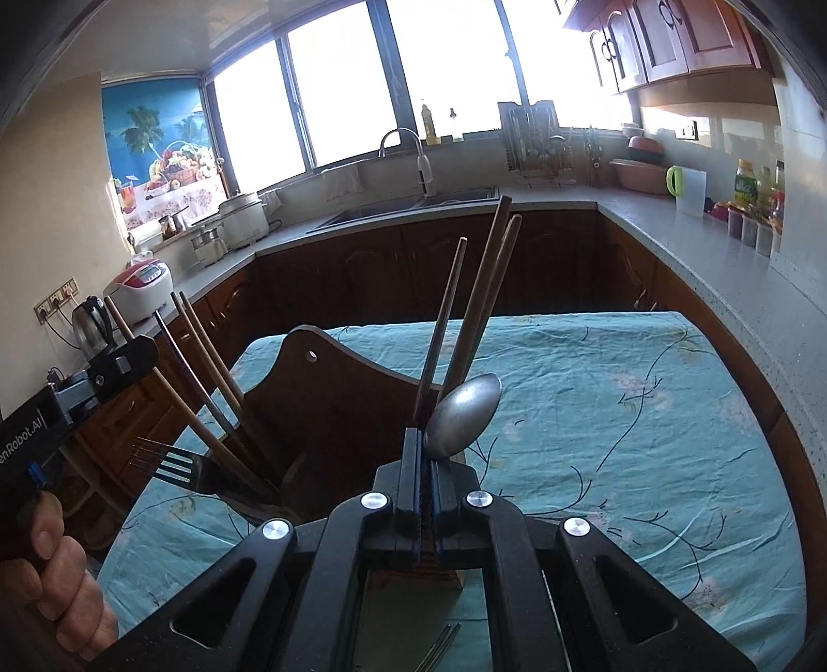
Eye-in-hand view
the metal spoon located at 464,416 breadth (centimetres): 1.7
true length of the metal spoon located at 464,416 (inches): 1.3
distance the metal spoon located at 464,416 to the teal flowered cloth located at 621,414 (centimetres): 26.2
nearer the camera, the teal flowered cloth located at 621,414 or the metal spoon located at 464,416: metal spoon
